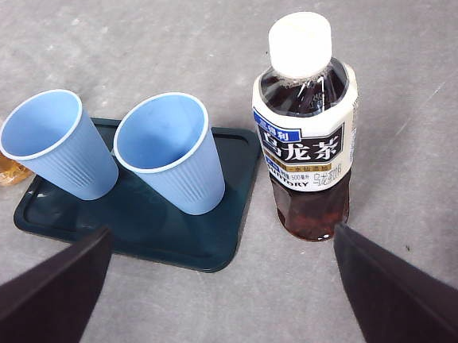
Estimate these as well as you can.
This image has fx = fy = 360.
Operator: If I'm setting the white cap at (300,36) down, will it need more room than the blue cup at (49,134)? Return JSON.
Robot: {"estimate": "no"}
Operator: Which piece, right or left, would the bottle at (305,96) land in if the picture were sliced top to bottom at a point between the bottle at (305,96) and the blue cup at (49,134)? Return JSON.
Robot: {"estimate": "right"}
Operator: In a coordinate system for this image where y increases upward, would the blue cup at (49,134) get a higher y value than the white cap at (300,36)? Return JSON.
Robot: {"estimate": "no"}
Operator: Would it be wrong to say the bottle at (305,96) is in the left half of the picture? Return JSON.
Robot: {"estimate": "yes"}
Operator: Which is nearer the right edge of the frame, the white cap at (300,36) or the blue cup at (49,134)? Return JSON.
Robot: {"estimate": "the white cap"}
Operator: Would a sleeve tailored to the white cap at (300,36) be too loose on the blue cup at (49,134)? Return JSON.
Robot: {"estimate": "no"}
